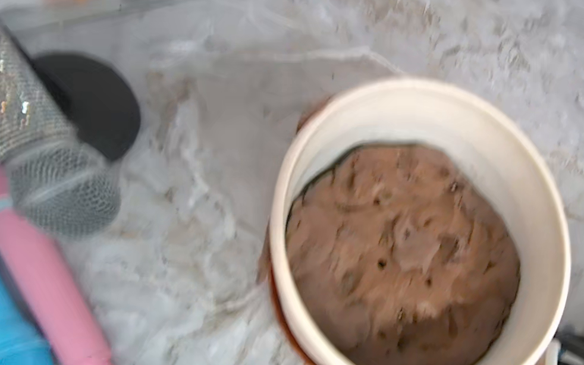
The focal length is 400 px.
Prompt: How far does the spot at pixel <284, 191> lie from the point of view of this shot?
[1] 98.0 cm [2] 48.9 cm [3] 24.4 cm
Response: 3

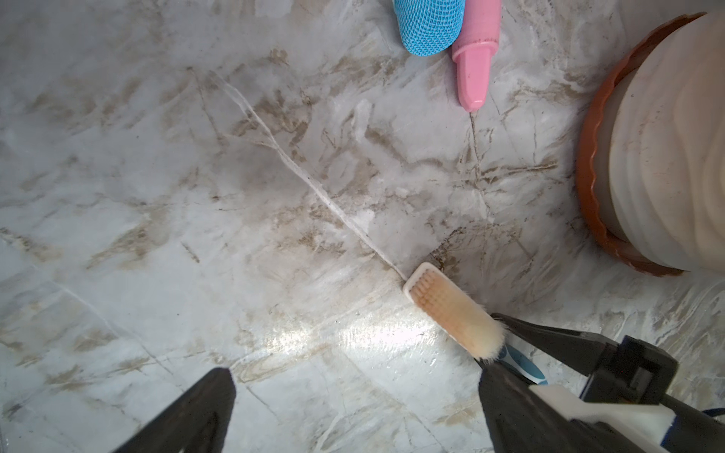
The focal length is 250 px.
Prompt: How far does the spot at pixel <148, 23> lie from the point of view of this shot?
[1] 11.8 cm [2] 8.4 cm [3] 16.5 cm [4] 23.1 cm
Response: 3

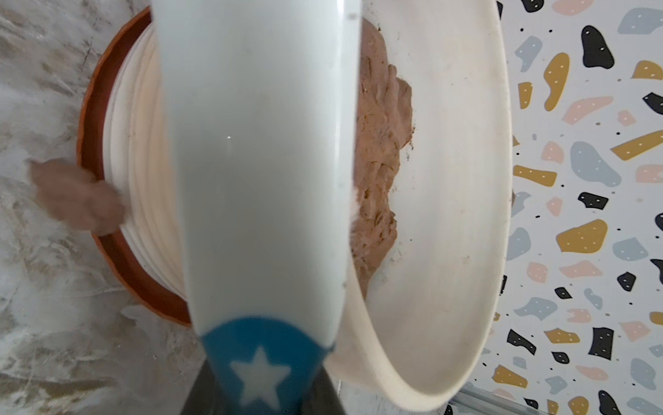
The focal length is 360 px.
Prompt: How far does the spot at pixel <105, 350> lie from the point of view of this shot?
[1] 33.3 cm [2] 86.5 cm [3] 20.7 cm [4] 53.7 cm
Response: 3

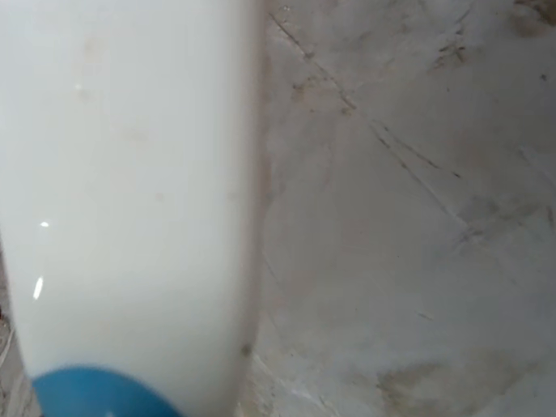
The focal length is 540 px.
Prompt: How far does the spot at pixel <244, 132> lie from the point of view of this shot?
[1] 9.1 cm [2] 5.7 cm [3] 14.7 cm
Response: 2

